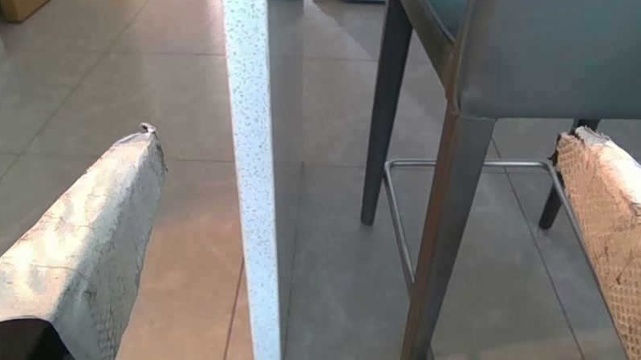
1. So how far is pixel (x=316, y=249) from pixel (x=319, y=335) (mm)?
202 millimetres
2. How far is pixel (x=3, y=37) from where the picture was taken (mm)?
1791 millimetres
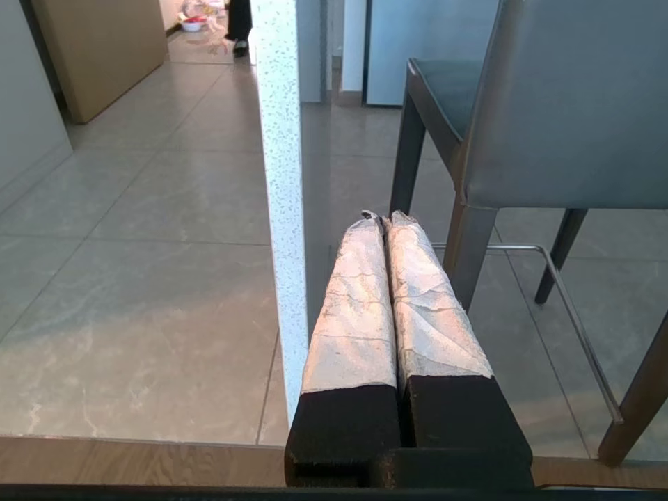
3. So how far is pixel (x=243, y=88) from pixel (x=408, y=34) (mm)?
889 millimetres
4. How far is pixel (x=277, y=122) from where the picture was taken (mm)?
452 millimetres
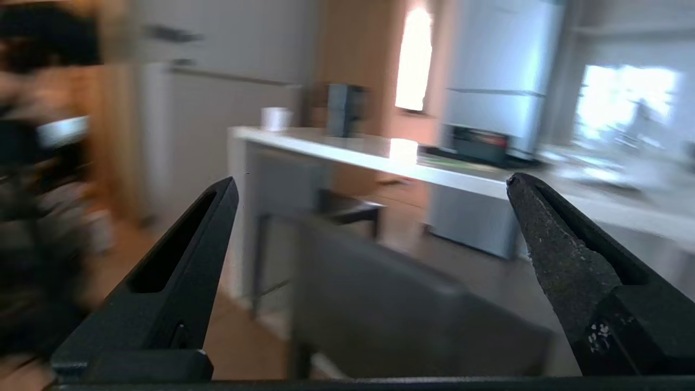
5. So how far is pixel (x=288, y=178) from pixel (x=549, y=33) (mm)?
1955 millimetres
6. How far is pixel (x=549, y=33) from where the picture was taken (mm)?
2132 millimetres
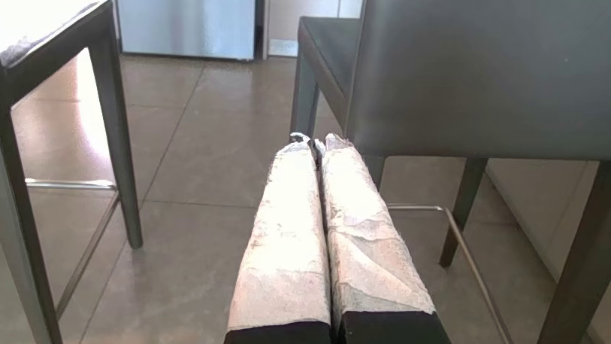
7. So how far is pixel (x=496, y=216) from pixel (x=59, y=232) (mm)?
1138 millimetres
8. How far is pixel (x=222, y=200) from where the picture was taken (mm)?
1317 millimetres
